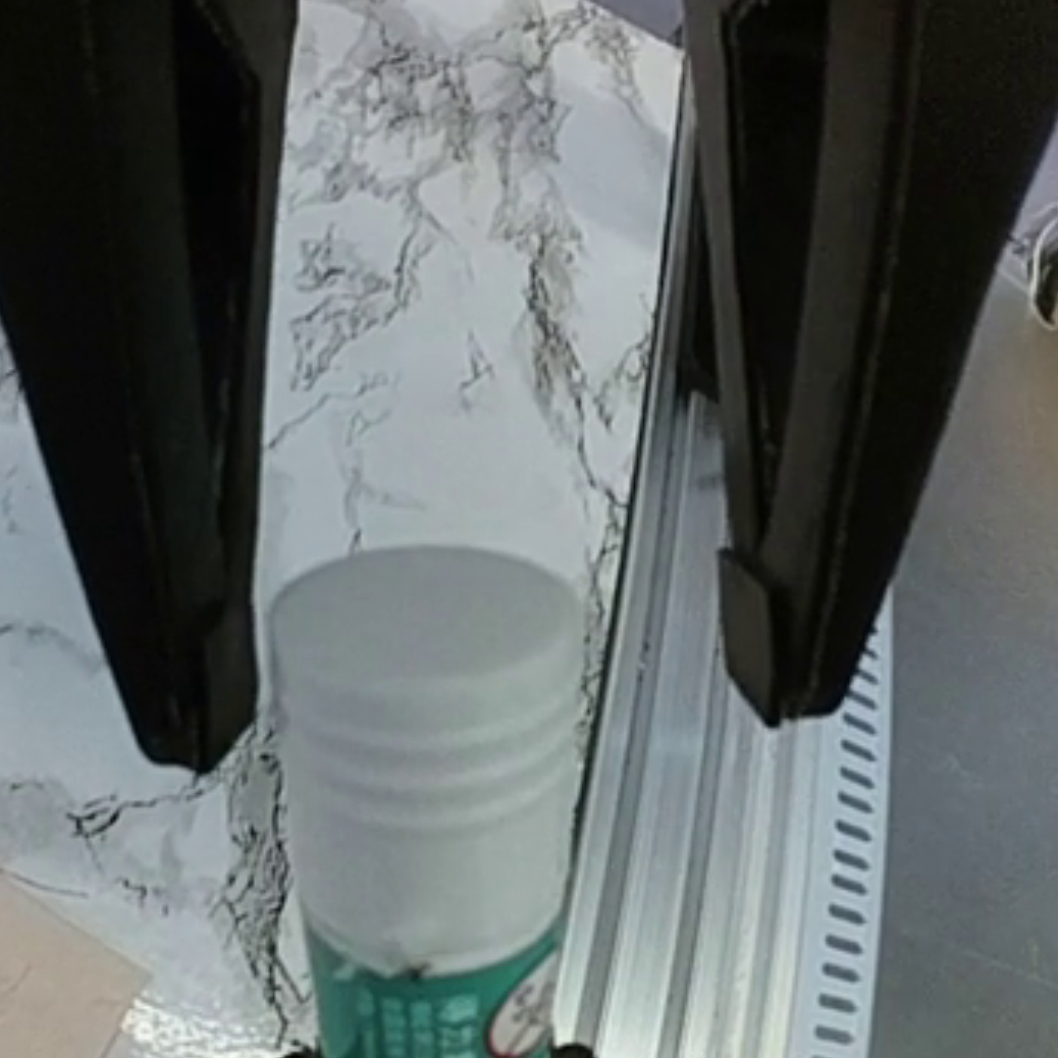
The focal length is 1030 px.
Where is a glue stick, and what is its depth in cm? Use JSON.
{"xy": [426, 662], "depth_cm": 5.5}
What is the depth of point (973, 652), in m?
0.405
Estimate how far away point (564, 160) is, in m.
0.425
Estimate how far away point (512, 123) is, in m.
0.424
